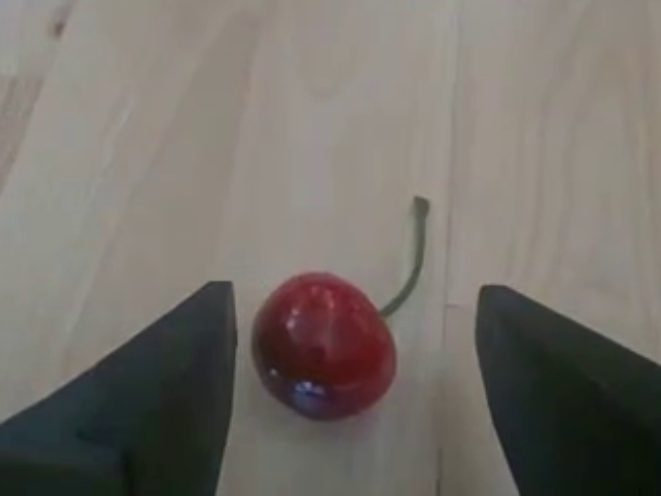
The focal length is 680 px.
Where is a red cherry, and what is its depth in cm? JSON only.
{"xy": [325, 350], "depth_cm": 10.9}
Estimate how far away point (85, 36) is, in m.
0.164
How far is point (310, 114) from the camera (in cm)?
15.3
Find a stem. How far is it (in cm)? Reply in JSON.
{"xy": [407, 288], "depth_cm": 13.4}
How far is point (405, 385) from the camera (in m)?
0.124
